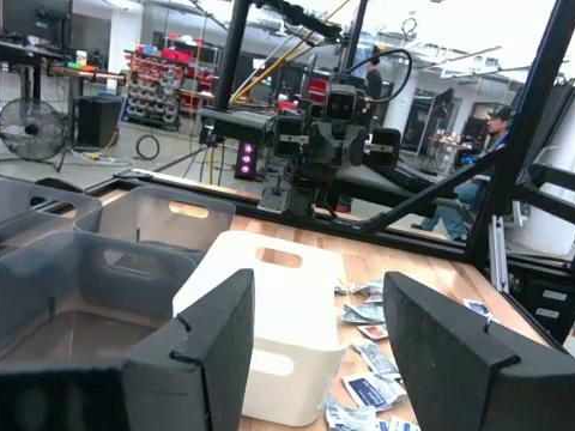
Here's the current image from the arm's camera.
(1) What lateral correction lines the TCP up with the tray @ column 273, row 301? No need to be exact. Use a full sentence.
Solution: To be in line with the tray @ column 273, row 301, the fingertips should slide 24 mm to the left.
(2) Which direction, up or down in its own view, must the hand go to point right at the tray @ column 273, row 301? Use a full sentence.
Solution: The gripper, to aim squarely at the tray @ column 273, row 301, must move in the image down.
